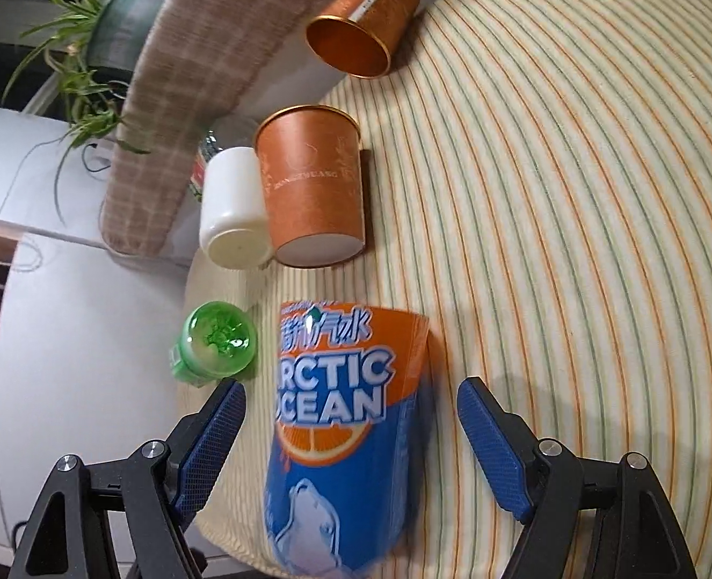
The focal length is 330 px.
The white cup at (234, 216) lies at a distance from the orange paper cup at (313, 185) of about 10 cm.
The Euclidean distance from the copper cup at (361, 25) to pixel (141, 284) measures 61 cm.
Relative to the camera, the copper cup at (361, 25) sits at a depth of 16 cm.
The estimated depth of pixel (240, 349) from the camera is 27 cm.
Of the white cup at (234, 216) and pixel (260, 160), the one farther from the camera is the white cup at (234, 216).
